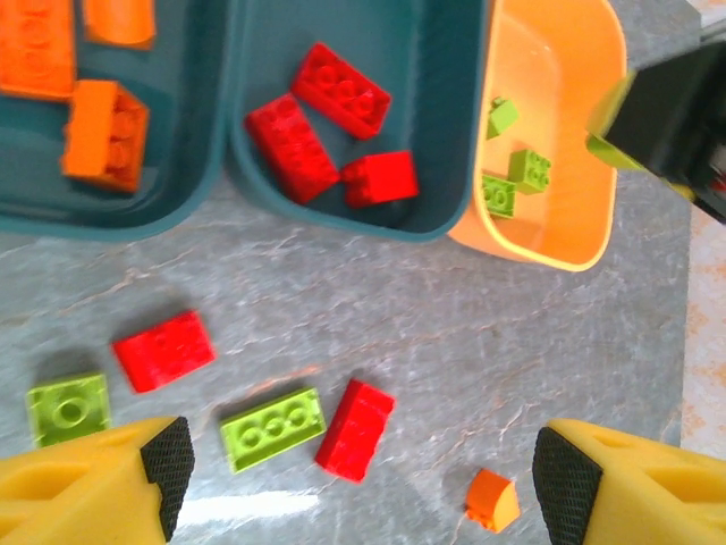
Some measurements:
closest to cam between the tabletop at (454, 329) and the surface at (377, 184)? The surface at (377, 184)
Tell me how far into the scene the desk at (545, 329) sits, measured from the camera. 43.7 centimetres
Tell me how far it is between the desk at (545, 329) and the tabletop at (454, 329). 11.9 centimetres
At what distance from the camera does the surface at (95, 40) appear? 24.3 centimetres
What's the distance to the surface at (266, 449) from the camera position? 28.3 centimetres
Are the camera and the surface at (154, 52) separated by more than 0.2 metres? Yes
